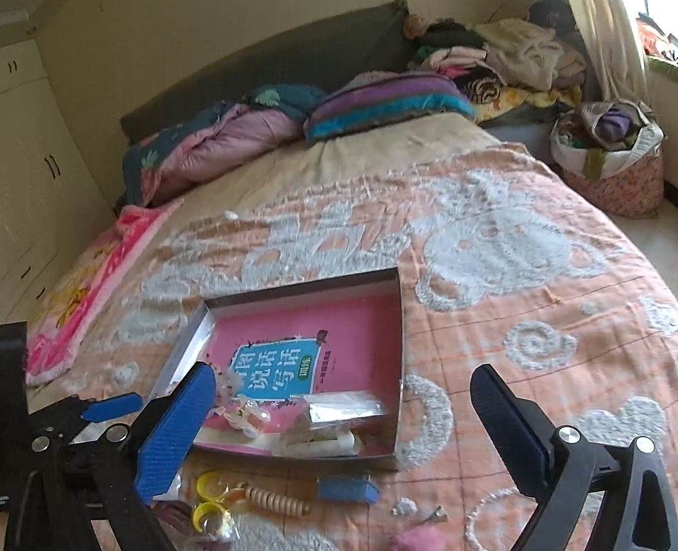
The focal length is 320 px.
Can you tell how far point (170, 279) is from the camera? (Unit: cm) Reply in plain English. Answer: The z-distance from the camera to point (170, 279) is 62.8 cm.
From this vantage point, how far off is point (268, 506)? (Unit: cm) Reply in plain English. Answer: The range from the camera to point (268, 506) is 21.5 cm.
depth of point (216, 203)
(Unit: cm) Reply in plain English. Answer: The estimated depth of point (216, 203) from the camera is 96.9 cm.
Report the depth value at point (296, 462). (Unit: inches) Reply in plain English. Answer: From the viewpoint of this photo, point (296, 462) is 9.1 in away.
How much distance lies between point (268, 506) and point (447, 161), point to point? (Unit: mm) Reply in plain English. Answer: As the crow flies, point (268, 506) to point (447, 161) is 664 mm.
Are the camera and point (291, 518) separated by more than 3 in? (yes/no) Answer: Yes.
